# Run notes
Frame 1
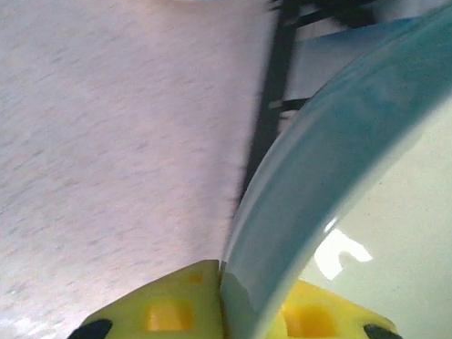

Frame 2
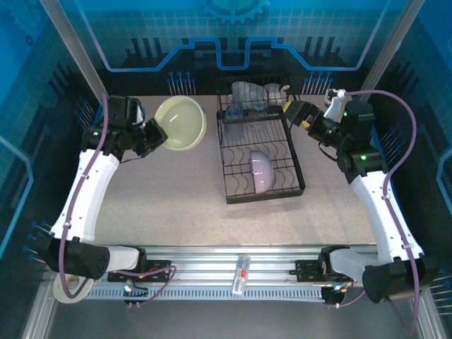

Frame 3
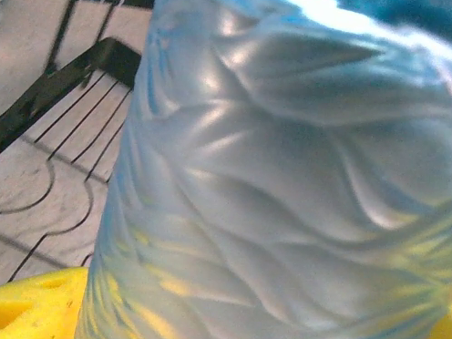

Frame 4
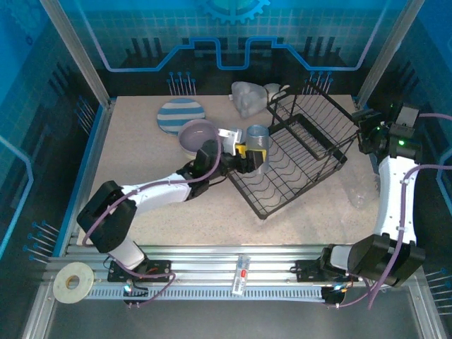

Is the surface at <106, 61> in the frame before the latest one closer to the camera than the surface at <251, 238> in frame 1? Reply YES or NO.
NO

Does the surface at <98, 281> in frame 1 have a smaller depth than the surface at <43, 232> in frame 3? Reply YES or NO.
NO

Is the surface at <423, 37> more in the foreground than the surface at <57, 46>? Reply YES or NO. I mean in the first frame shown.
YES

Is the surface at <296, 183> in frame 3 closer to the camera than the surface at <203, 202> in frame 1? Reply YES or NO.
YES

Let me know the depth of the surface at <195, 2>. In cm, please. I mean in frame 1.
37.5

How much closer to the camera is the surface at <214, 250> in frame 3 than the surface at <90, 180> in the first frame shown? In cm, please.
27.2

